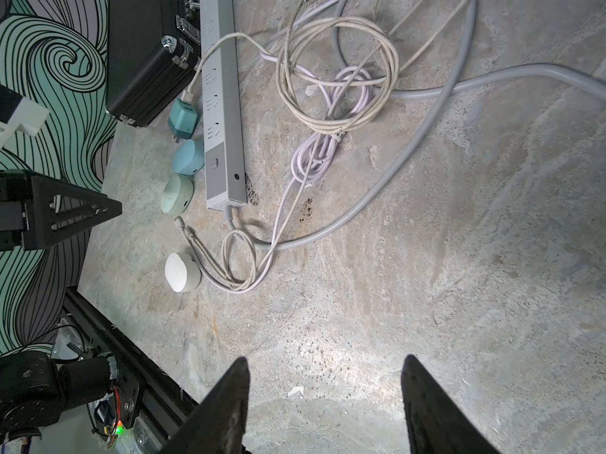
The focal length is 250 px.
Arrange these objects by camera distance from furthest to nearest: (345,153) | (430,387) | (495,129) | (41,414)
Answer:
(41,414) > (345,153) > (495,129) > (430,387)

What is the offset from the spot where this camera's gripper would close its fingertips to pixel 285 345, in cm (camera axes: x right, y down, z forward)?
(-2.4, 7.0, 18.5)

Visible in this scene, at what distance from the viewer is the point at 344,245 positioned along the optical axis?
0.842ft

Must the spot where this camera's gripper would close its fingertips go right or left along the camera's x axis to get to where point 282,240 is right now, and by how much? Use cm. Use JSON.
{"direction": "left", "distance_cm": 2.9}

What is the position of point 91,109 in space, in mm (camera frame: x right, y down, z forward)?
(-490, -256, 627)

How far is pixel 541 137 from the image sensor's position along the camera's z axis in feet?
0.59

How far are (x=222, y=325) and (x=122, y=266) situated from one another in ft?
0.97

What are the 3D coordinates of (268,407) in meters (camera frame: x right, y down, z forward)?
(-0.036, 0.182, 0.281)

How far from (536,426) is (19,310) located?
2.898ft

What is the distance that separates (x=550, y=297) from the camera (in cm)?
16.7

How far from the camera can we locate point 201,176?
407 mm

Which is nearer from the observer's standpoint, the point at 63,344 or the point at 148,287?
the point at 148,287

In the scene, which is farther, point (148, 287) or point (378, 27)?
point (148, 287)

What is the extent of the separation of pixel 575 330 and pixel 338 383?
0.18m

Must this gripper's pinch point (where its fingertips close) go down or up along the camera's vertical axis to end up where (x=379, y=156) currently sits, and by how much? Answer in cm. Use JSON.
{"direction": "up", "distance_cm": 11.5}

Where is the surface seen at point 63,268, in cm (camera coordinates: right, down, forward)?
(-55.8, 8.9, 63.7)

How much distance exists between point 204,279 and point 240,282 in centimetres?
7.2

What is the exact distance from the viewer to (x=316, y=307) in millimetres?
266

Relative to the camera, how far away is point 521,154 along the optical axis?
0.606ft

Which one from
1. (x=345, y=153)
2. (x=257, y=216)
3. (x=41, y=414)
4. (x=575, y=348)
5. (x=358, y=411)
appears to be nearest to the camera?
(x=575, y=348)

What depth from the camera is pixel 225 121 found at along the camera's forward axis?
0.35 m

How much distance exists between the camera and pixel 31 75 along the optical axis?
549 millimetres

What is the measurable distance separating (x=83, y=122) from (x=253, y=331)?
644 mm

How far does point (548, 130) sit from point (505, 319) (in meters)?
0.14

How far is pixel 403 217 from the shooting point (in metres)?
0.23

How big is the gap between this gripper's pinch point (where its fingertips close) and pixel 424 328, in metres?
0.15

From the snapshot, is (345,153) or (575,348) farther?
(345,153)
